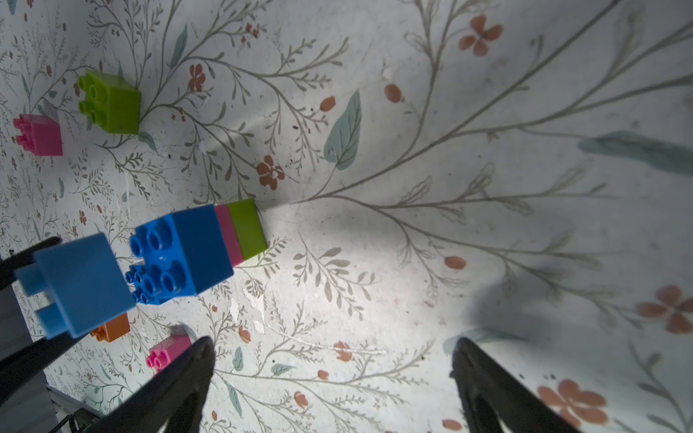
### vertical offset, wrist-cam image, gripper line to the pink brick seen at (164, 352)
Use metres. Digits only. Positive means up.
-0.101

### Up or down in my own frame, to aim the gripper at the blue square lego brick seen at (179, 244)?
up

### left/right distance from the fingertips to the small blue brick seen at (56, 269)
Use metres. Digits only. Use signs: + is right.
-0.117

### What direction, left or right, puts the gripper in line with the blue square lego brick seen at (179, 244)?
left

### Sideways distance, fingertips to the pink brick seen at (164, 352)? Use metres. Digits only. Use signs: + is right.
-0.145

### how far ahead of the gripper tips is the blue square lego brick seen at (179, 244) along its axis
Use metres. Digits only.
0.018

